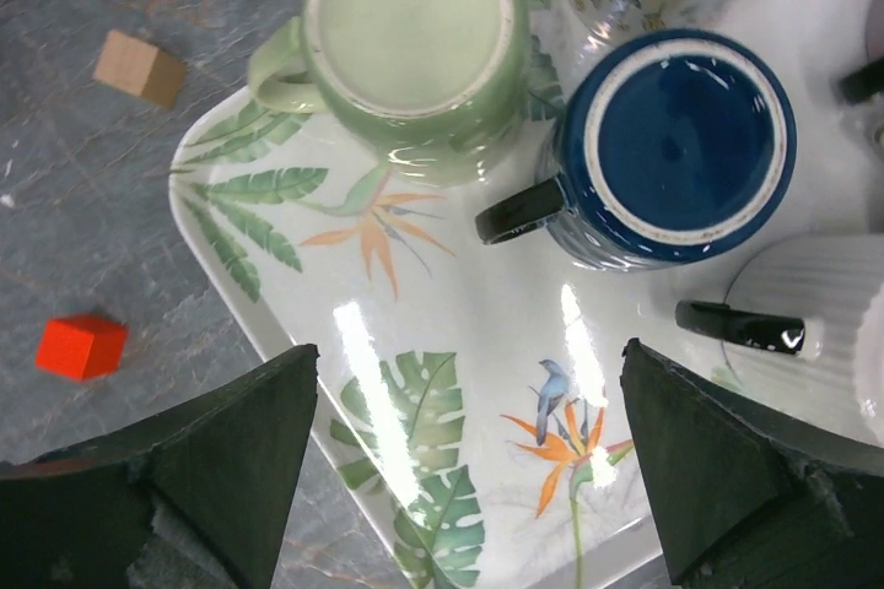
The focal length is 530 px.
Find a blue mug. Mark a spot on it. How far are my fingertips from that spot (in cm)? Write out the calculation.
Where the fingertips would meet: at (469, 356), depth ≈ 15.0 cm
Blue mug: at (667, 162), depth ≈ 18.4 cm
Ahead = object depth − fingertip depth = 18.4 − 15.0 = 3.4 cm
Right of the fingertips ≈ 6.8 cm
Down from the fingertips ≈ -6.3 cm
Total distance = √(ahead² + right² + down²) = √(3.4² + 6.8² + (-6.3)²) = 9.9 cm
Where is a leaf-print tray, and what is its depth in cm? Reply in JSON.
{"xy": [472, 334], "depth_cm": 27.4}
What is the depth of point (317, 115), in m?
0.272
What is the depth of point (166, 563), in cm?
7.6
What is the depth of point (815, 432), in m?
0.085
